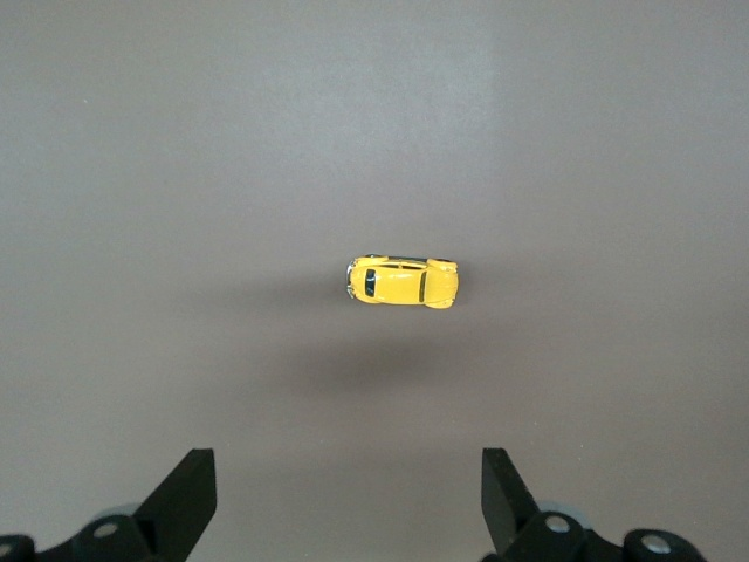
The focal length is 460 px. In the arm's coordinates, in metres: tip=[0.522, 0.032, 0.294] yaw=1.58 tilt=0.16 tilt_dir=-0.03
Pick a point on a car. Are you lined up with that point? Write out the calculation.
Car: at (404, 282)
Going straight down, the gripper lands at: (368, 281)
Error right in the image ≈ 0.034 m
Error up in the image ≈ -0.001 m
Image right, in the arm's axes = (cos(yaw), sin(yaw)) = (cos(1.58), sin(1.58)) = (-0.009, 1.000)
Image up, in the arm's axes = (-sin(yaw), cos(yaw)) = (-1.000, -0.009)
Move = error right · image right + error up · image up = 0.034 · (-0.009, 1.000) + (-0.001) · (-1.000, -0.009) = (0.001, 0.034) m
Target = tip + move = (0.522, 0.032) + (0.001, 0.034) = (0.523, 0.066) m
Distance to move = √(0.001² + 0.034²) = 0.034 m
Lined up (within 0.02 m)? 0.034 ≥ 0.02, so no
